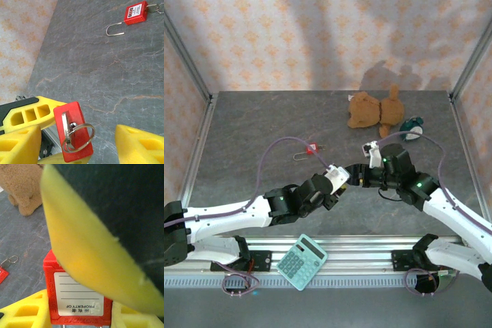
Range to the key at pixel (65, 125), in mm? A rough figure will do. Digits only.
86
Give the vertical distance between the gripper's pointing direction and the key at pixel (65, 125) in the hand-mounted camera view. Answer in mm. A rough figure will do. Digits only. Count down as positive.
-9
